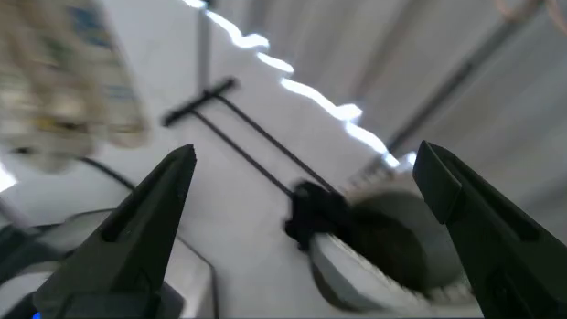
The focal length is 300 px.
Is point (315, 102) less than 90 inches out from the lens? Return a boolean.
True

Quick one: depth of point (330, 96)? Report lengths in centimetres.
141 centimetres

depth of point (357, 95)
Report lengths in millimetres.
1311 millimetres

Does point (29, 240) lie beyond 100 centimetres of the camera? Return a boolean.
False

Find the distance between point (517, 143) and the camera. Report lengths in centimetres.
102 centimetres

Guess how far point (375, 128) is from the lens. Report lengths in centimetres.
134 centimetres

